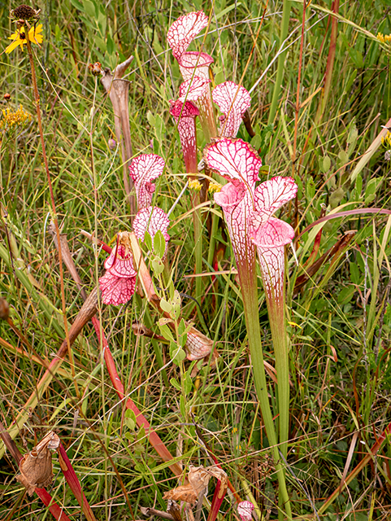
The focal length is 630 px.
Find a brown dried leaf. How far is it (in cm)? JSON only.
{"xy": [197, 483], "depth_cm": 71.8}
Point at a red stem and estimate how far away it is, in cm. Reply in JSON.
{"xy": [133, 406], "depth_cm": 82.6}
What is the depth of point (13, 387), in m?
0.963
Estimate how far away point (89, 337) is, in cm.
102.0
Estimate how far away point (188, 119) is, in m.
0.890
